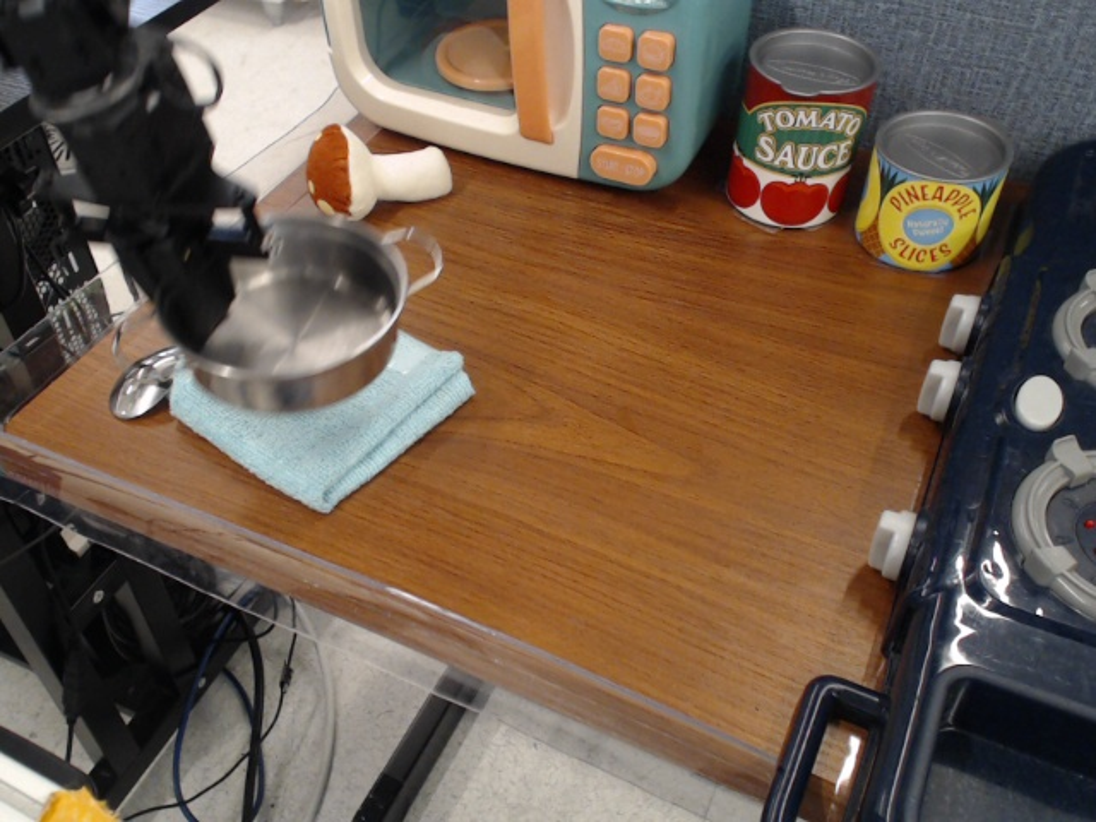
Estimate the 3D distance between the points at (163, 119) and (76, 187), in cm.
5.1
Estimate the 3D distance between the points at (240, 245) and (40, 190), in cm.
8.8
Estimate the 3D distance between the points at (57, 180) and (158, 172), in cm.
5.7
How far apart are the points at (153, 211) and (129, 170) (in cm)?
1.9
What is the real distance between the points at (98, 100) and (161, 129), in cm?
3.4
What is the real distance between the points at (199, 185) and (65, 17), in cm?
7.3
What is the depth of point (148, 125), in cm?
38.5
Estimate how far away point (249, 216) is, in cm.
39.3
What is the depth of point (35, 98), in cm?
36.9
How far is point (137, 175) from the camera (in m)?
0.384
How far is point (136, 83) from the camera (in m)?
0.370
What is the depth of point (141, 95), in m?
0.379
